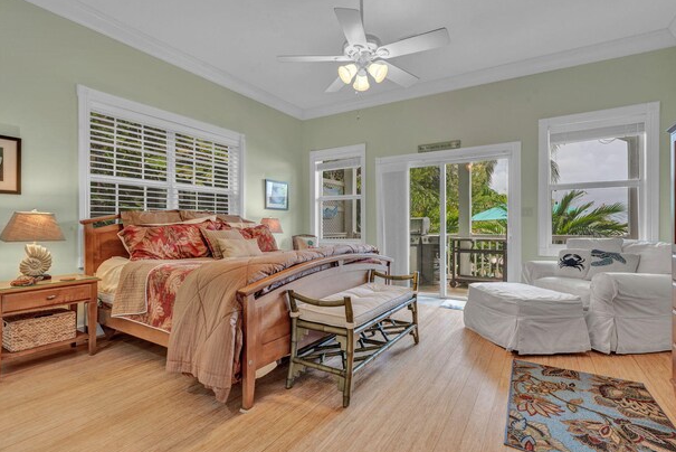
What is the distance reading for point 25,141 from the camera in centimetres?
276

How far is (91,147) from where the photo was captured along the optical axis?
3.20 m

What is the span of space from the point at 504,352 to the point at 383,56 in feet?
8.62

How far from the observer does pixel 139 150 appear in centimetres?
360

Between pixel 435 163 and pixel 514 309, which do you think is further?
pixel 435 163

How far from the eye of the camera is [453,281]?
4877mm

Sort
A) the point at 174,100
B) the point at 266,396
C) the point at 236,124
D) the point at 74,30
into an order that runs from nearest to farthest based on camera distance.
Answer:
the point at 266,396, the point at 74,30, the point at 174,100, the point at 236,124

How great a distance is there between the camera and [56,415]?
6.17 feet

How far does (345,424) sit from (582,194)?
3817 mm

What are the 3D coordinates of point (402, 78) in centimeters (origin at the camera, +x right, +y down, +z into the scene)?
(61, -138, 318)

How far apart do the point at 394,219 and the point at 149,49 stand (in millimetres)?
3682

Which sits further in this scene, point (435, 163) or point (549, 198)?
point (435, 163)

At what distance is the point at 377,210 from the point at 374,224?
0.70 ft

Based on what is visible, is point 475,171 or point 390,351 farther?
point 475,171

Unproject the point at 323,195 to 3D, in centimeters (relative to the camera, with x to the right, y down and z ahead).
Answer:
(-25, -52, 578)

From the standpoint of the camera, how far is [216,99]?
438 centimetres

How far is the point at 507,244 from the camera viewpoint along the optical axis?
426 cm

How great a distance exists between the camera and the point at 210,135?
4324 mm

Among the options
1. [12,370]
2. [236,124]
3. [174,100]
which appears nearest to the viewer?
[12,370]

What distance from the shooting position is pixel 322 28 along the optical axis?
3345 mm

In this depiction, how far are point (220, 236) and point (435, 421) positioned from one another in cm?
244

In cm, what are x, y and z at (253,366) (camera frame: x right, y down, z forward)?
(-47, 78, 189)

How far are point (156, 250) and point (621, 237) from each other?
4753 millimetres
